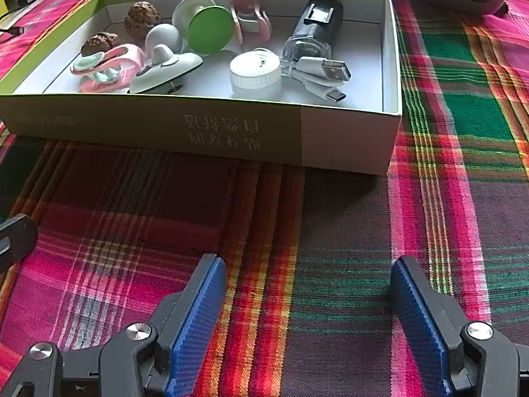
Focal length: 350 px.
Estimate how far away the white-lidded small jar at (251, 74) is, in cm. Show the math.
Real size ≈ 2.6 cm
Edges: (230, 76), (281, 73)
Size in pixels = √((281 - 230)² + (76 - 73)²) = 51 px
Depth = focal length × real size / size in pixels = 350 × 2.6 / 51 = 17.8 cm
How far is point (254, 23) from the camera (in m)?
0.215
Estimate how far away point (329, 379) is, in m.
0.101
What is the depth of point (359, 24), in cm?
23.4
